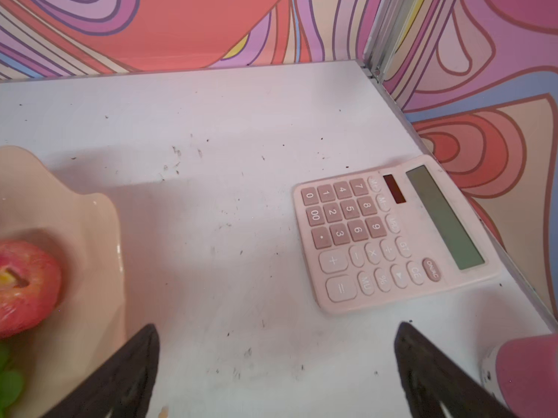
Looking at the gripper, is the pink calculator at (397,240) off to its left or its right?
Pretty sure it's right.

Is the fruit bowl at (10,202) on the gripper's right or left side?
Left, judging by the image.

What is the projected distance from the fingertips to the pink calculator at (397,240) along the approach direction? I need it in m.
0.134 metres forward.

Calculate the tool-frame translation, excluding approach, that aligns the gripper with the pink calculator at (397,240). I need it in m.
Shift 0.113 metres right and 0.056 metres down.

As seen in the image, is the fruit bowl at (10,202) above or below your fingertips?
The fruit bowl at (10,202) appears above the fingertips in the image.

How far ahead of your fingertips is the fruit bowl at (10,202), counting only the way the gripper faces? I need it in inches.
That'd be 4.6 inches.

